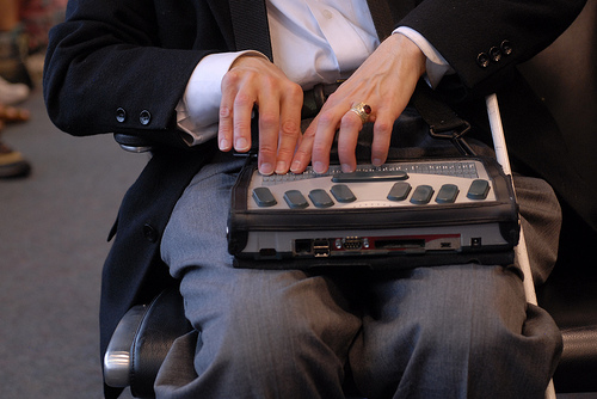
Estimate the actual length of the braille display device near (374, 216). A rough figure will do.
25 cm.
